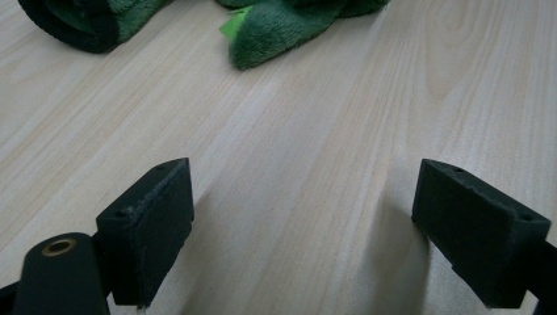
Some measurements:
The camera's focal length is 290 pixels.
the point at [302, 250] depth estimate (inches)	3.9
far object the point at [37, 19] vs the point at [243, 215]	point at [37, 19]
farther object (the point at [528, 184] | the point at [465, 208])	point at [528, 184]
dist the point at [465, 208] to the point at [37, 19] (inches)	7.4
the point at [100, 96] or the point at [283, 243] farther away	point at [100, 96]
